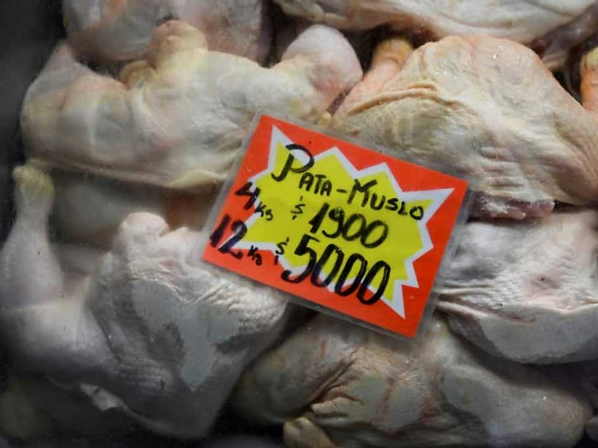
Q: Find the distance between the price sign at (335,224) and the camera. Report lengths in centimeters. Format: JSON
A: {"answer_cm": 76.0}
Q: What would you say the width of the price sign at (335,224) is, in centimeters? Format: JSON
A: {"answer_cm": 15.0}
